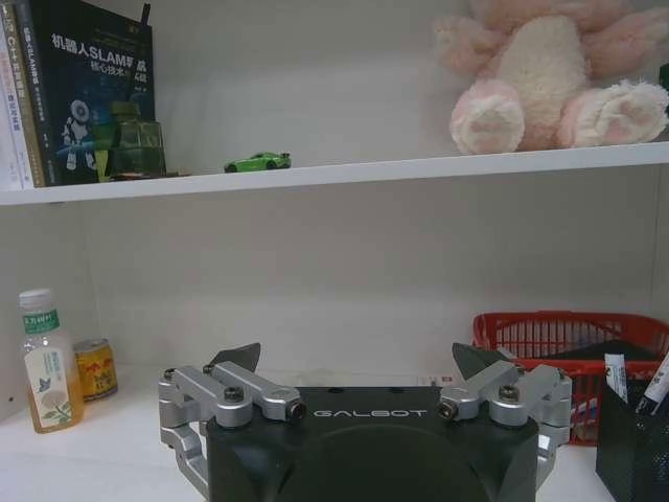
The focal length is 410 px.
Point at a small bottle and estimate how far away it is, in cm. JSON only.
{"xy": [54, 387], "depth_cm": 58.5}
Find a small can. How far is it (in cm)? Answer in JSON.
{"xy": [96, 366], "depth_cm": 65.9}
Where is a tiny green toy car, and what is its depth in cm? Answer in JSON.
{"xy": [266, 161], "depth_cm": 48.9}
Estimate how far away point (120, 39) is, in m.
0.63
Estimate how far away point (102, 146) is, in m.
0.60
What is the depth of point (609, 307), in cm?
60.5
